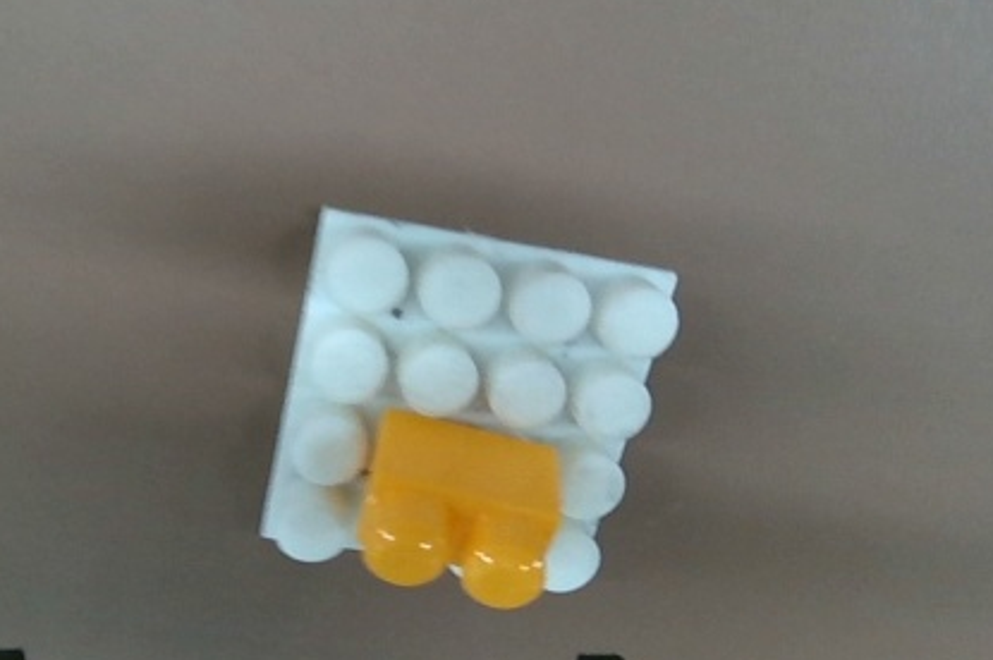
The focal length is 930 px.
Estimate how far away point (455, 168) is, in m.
0.314
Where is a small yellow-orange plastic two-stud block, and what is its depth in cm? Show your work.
Position in the image: (460, 496)
Edge pixels: (369, 490), (554, 533)
Apparent size = √((554 − 369)² + (533 − 490)²) = 190 px
Actual size ≈ 6.0 cm
Distance from the camera = focal length × actual size / apparent size = 930 × 6.0 / 190 = 29.4 cm
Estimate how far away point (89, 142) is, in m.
0.300
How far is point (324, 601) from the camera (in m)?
0.367
